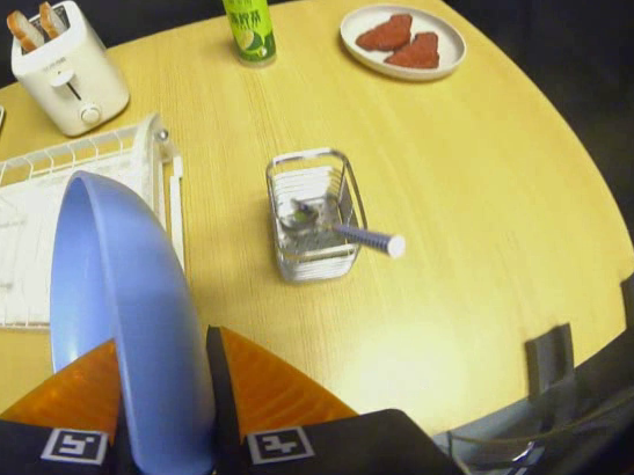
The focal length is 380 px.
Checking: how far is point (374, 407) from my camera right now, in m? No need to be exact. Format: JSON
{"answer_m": 0.30}
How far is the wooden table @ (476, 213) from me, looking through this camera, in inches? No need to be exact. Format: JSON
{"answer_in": 15}
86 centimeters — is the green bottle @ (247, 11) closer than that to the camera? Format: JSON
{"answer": true}
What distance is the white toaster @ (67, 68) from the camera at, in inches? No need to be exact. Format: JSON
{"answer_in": 13}
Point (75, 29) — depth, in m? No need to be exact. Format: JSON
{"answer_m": 0.33}
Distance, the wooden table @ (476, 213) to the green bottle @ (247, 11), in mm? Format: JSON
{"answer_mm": 387}
